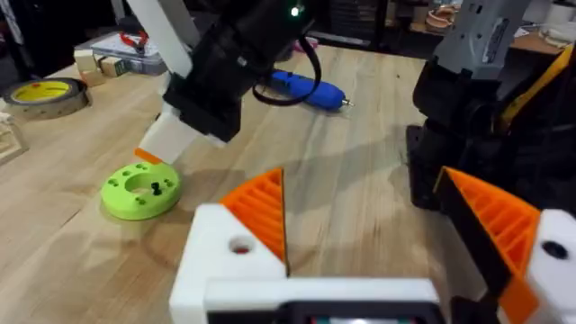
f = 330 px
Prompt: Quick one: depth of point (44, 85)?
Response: Looks like 22.5 inches.

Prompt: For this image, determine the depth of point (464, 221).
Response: About 6.7 inches from the camera.

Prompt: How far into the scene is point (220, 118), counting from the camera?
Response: Around 10.2 inches.

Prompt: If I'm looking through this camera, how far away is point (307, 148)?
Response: Around 19.9 inches.

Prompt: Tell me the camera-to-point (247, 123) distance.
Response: I'd estimate 21.8 inches.

